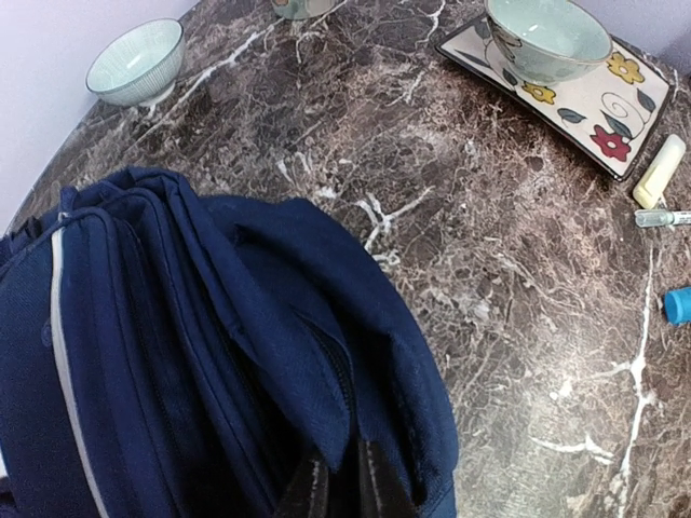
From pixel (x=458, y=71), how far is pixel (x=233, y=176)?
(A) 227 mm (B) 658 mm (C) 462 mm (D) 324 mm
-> (A) 227 mm
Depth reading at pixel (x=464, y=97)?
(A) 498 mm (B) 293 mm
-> (B) 293 mm
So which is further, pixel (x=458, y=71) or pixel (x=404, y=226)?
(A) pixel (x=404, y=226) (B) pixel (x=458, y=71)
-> (B) pixel (x=458, y=71)
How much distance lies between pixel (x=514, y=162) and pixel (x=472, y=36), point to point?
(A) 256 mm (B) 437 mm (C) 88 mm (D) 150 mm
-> (D) 150 mm
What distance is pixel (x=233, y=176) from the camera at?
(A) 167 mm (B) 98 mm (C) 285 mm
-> (C) 285 mm
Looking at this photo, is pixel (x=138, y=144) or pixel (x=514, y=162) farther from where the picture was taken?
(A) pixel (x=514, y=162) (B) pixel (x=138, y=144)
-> (B) pixel (x=138, y=144)
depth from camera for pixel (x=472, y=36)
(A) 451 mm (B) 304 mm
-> (B) 304 mm
